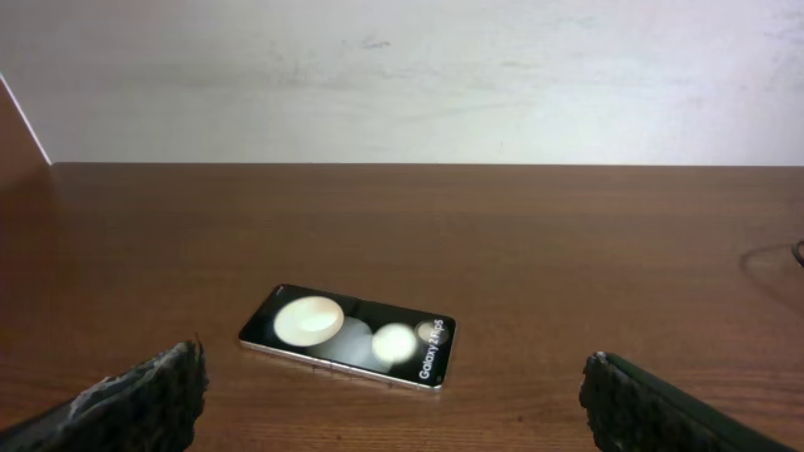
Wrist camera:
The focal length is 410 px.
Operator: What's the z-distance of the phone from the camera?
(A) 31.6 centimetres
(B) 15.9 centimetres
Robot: (A) 31.6 centimetres
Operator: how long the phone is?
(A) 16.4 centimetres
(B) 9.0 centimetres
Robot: (A) 16.4 centimetres
